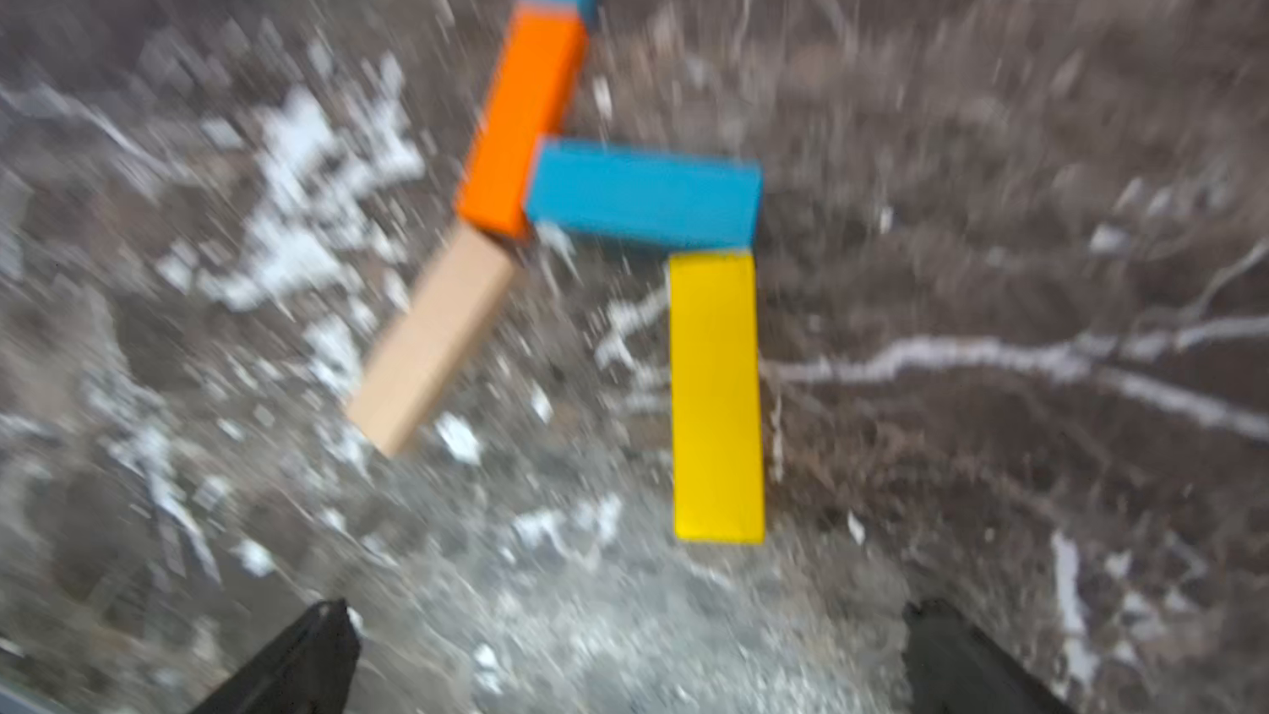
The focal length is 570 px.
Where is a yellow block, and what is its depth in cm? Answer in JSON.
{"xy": [712, 278], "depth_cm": 20.1}
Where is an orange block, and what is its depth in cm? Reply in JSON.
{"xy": [543, 52], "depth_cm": 23.3}
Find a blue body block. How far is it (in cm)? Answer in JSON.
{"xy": [667, 200], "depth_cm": 20.9}
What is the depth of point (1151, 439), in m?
0.172
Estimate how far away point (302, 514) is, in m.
0.249
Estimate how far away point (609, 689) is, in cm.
20.4
